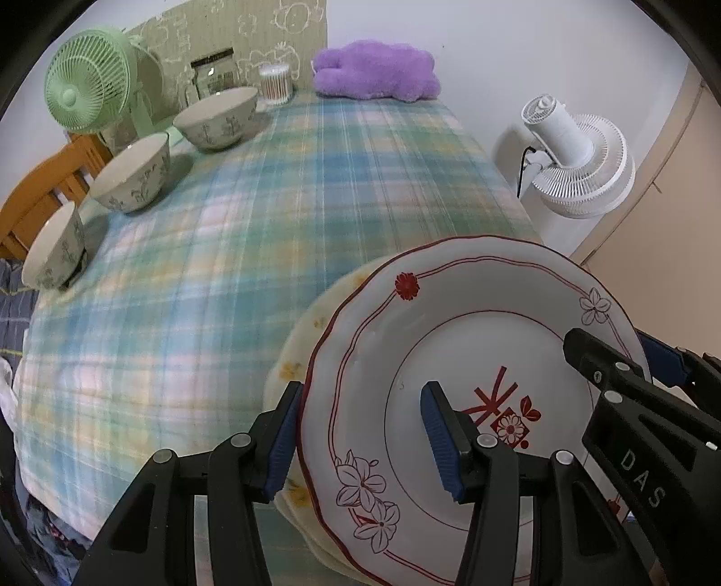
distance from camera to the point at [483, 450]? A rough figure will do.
about 7 centimetres
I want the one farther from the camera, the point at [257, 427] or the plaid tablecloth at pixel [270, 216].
the plaid tablecloth at pixel [270, 216]
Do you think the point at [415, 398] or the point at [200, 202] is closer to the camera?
the point at [415, 398]
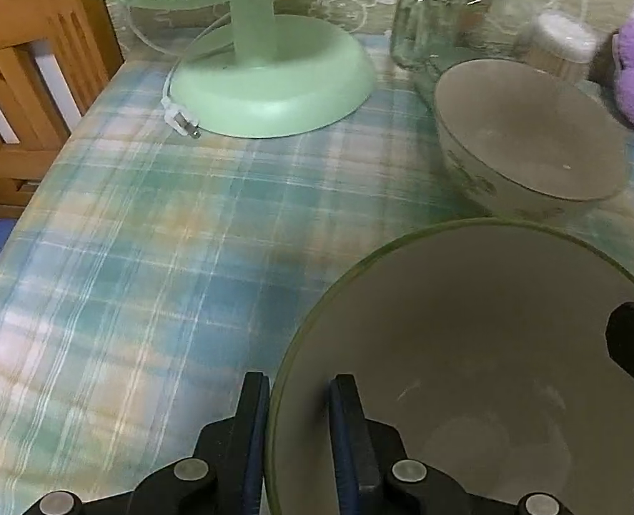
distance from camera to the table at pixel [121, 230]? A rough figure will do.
about 26 centimetres
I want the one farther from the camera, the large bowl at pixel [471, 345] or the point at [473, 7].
the point at [473, 7]
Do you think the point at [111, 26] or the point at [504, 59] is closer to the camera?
the point at [504, 59]
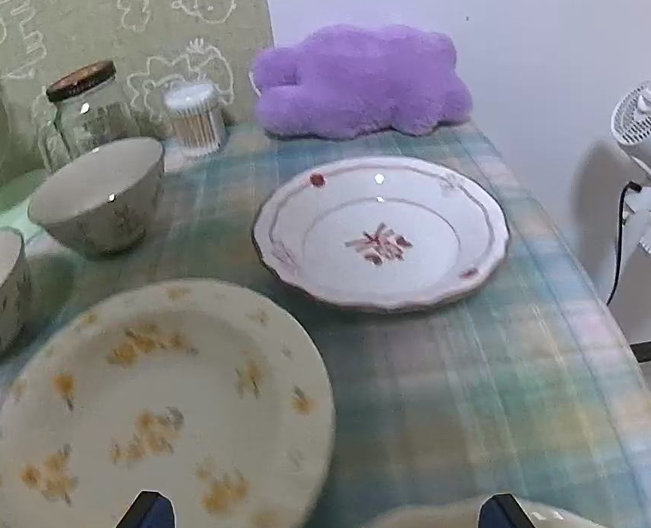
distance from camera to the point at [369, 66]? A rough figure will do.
about 45 centimetres
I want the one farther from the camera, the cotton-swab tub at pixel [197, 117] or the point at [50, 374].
the cotton-swab tub at pixel [197, 117]
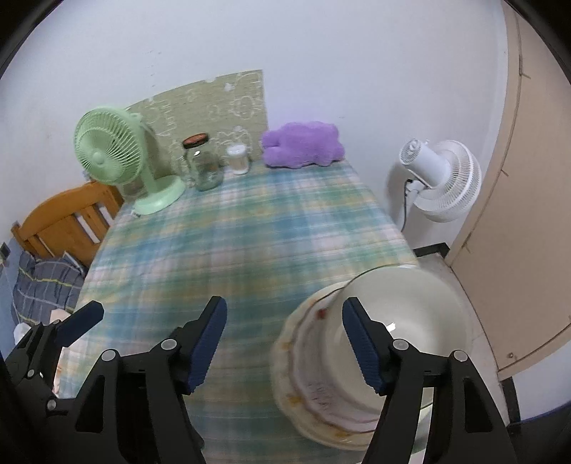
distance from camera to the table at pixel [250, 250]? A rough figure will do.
about 39 centimetres
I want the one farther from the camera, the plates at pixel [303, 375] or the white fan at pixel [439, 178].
the white fan
